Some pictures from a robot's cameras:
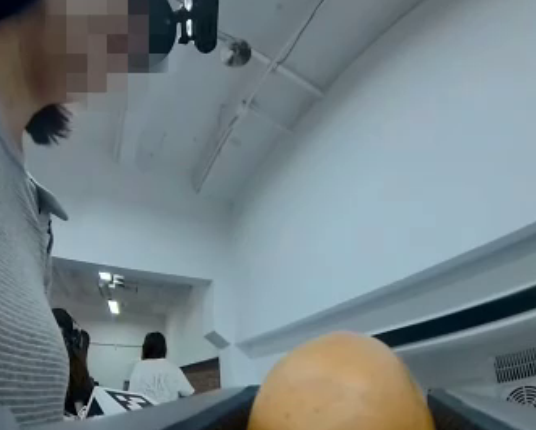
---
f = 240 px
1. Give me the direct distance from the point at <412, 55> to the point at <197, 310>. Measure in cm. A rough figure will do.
376 cm
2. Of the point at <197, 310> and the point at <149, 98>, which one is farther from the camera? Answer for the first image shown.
The point at <197, 310>
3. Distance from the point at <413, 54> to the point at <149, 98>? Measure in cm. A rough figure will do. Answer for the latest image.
218 cm
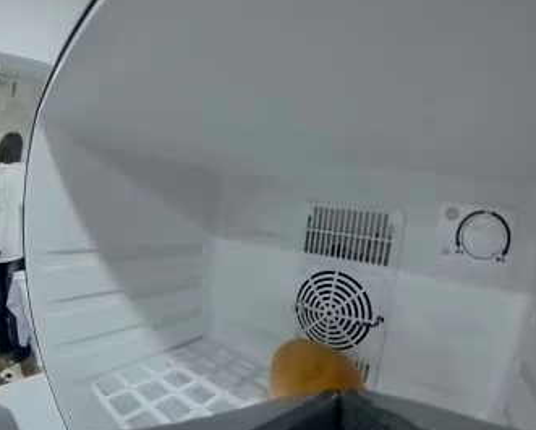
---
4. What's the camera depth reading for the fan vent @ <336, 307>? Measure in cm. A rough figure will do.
21 cm
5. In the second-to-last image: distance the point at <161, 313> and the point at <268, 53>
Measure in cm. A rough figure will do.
538 cm
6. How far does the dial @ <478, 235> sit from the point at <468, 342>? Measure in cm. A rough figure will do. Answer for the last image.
9 cm
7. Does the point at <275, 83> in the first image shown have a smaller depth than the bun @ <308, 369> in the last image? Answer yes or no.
No
